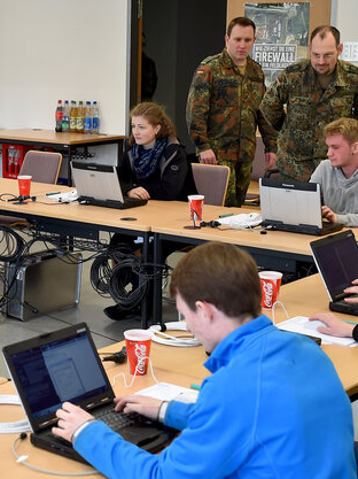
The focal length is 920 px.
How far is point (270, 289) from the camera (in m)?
3.361
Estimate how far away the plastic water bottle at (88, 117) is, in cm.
914.1
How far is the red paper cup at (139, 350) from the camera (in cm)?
270.5
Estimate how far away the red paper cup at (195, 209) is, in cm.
476.6
